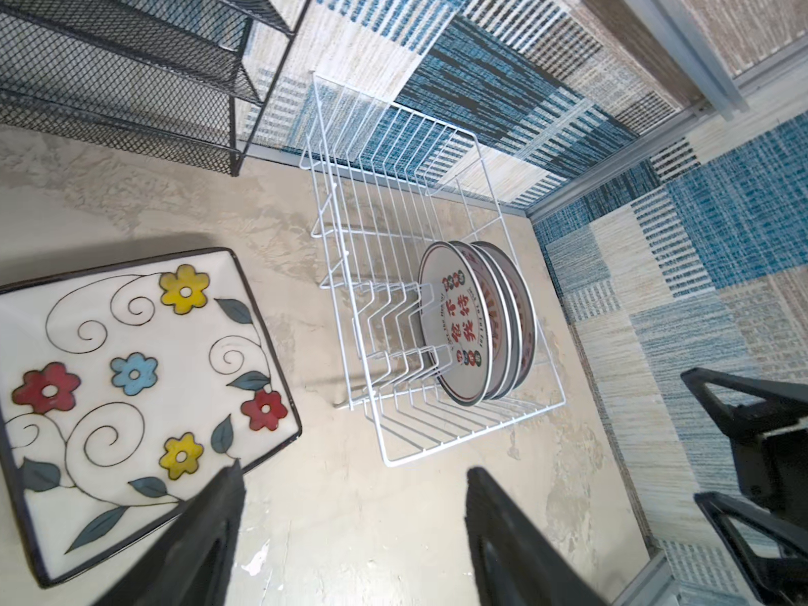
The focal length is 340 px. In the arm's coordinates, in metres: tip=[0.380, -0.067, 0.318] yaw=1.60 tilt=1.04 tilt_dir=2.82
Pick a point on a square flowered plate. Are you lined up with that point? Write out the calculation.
Square flowered plate: at (135, 382)
Spot straight below the gripper: (201, 483)
Gap right in the picture: about -0.075 m
Gap up in the picture: about 0.075 m
Picture right, in the arm's axes = (cos(yaw), sin(yaw)) = (cos(1.60), sin(1.60)) = (-0.029, 1.000)
Picture up, in the arm's axes = (-sin(yaw), cos(yaw)) = (-1.000, -0.029)
Move = gap right * picture right + gap up * picture up = -0.075 * (-0.029, 1.000) + 0.075 * (-1.000, -0.029) = (-0.073, -0.077) m
Target = tip + move = (0.380, -0.067) + (-0.073, -0.077) = (0.307, -0.144) m
Distance to move = sqrt((-0.073)^2 + (-0.077)^2) = 0.106 m
Lined up (within 0.02 m)? 0.106 >= 0.02, so no
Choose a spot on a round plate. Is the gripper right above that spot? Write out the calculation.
Round plate: at (452, 308)
Spot straight below the gripper: (201, 483)
Gap right in the picture: about 0.263 m
Gap up in the picture: about 0.195 m
Picture right, in the arm's axes = (cos(yaw), sin(yaw)) = (cos(1.60), sin(1.60)) = (-0.029, 1.000)
Picture up, in the arm's axes = (-sin(yaw), cos(yaw)) = (-1.000, -0.029)
Move = gap right * picture right + gap up * picture up = 0.263 * (-0.029, 1.000) + 0.195 * (-1.000, -0.029) = (-0.203, 0.257) m
Target = tip + move = (0.380, -0.067) + (-0.203, 0.257) = (0.177, 0.190) m
Distance to move = sqrt((-0.203)^2 + 0.257^2) = 0.328 m
Lined up (within 0.02 m)? 0.328 >= 0.02, so no
